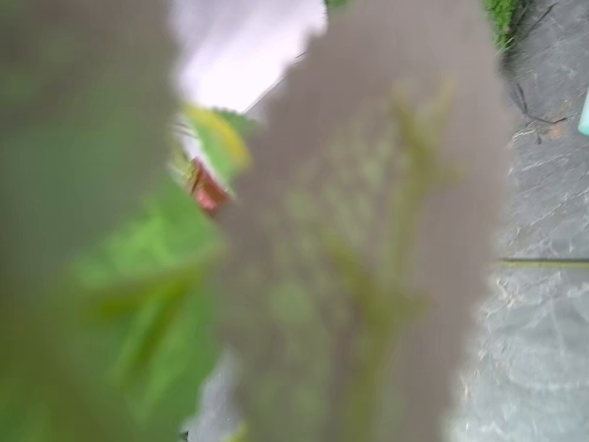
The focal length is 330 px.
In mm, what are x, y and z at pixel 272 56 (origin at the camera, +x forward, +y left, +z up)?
(667, 43, 326)

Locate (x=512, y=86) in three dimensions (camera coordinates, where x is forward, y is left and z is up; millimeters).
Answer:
(286, -210, 121)

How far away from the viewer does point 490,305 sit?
0.942 ft

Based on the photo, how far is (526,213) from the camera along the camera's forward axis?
26.9 centimetres

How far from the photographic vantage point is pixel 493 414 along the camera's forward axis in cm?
27.8

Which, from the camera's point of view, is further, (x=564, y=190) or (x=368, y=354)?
(x=564, y=190)

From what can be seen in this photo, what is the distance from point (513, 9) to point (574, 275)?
233 mm

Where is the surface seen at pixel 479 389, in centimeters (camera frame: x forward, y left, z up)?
(28.9, -16.6, -13.8)

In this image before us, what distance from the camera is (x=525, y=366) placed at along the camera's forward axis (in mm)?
261

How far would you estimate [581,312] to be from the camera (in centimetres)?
23.4

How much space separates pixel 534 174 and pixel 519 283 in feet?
0.293

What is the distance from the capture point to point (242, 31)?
617 mm

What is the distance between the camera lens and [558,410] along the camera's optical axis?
9.51 inches

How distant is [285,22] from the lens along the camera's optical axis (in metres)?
0.582

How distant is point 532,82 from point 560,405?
0.250 m

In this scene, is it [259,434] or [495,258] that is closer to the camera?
[259,434]

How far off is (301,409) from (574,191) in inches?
11.69

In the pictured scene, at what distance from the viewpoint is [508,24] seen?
0.282 metres

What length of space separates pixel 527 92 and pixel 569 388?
23.0cm

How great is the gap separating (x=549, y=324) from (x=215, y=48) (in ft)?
2.265

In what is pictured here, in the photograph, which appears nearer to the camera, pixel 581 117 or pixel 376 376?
pixel 376 376
